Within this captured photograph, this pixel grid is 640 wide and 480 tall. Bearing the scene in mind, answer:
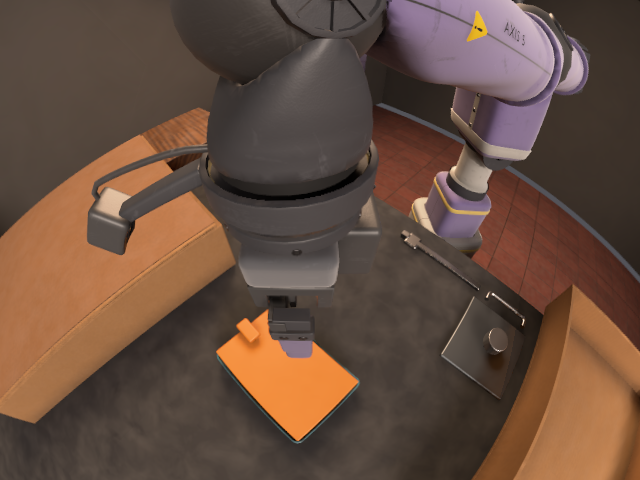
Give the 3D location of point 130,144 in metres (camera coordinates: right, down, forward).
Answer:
(-0.556, -0.280, 0.579)

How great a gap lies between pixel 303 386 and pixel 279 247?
11.26 inches

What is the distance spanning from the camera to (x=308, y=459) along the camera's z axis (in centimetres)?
26.9

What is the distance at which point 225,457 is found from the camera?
26.0 centimetres

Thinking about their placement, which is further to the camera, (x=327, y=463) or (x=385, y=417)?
(x=385, y=417)

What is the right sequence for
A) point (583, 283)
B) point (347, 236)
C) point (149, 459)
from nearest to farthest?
point (347, 236), point (149, 459), point (583, 283)

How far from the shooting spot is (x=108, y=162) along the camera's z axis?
1.717 ft

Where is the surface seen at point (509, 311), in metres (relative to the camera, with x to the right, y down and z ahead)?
(0.389, 0.147, 0.416)

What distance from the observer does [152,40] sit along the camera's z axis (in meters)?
0.933

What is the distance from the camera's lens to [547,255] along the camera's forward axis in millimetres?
1464

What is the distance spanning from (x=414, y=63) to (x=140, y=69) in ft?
5.538

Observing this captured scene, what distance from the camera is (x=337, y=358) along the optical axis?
1.219ft

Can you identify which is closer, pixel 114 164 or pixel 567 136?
pixel 114 164

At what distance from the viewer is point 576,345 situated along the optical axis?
0.338m

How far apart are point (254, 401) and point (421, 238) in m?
0.451

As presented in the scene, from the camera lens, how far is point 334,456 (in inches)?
10.72

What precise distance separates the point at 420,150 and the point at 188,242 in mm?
2378

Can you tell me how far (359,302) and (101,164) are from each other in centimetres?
75.8

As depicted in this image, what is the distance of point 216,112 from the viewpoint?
0.071 meters

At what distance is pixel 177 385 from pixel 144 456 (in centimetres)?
14.6

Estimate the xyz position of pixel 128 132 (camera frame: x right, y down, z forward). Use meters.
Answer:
(-1.171, -0.657, 1.178)

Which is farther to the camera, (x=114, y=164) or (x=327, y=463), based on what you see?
(x=114, y=164)

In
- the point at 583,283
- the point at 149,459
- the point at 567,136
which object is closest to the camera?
the point at 149,459
